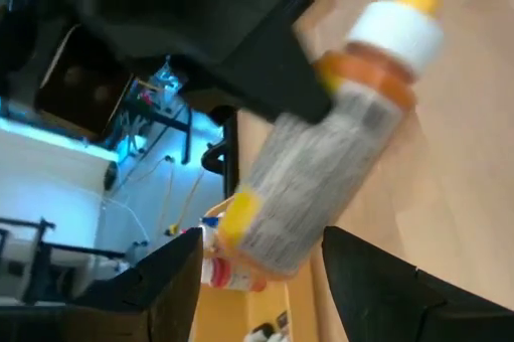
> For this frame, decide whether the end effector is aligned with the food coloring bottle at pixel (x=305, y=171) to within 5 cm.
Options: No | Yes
Yes
